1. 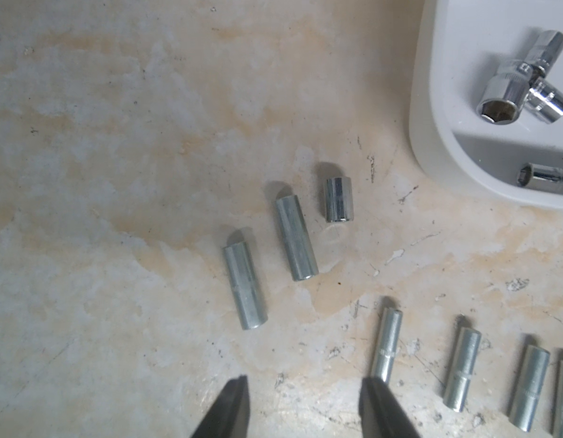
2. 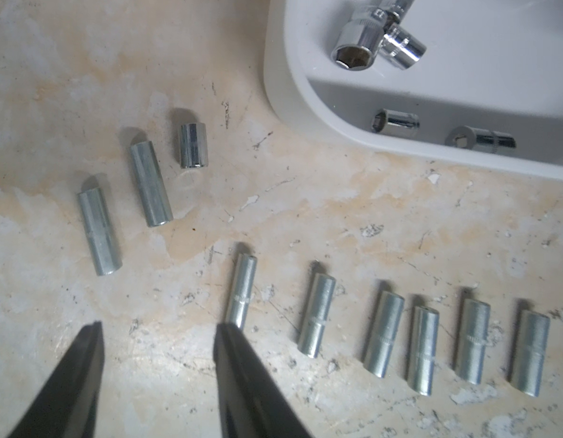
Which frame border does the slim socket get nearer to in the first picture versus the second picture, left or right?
Right.
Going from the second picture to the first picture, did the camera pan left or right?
Left.
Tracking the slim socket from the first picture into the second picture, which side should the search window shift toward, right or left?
Left.
